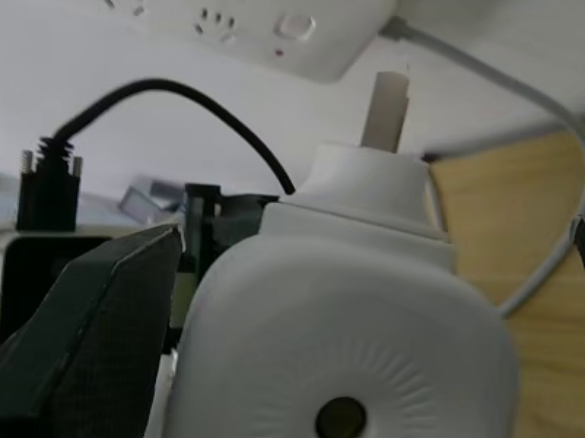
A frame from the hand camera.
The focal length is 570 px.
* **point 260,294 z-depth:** 9 centimetres.
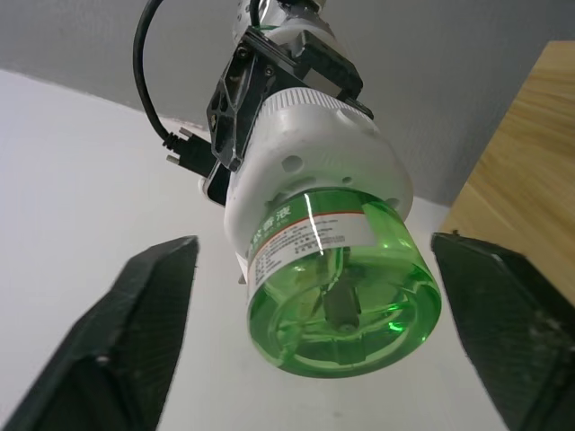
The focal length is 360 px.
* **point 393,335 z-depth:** 10 centimetres.
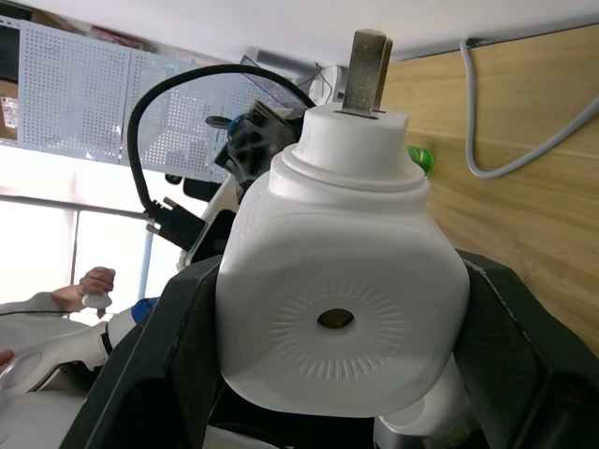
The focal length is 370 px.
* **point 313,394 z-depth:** 9 centimetres.
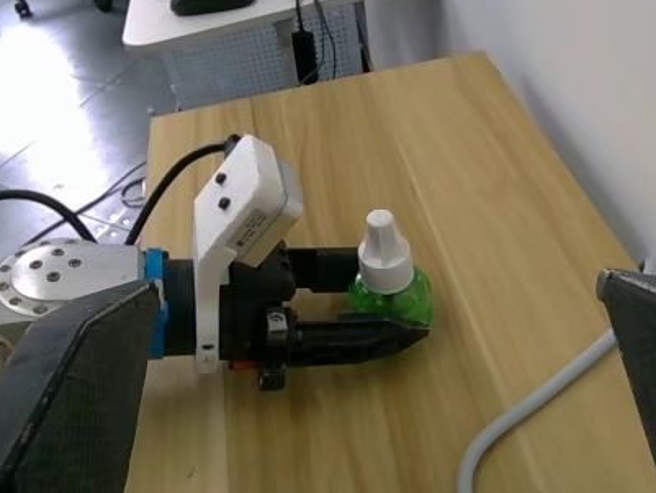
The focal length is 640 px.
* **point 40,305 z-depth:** 28 centimetres.
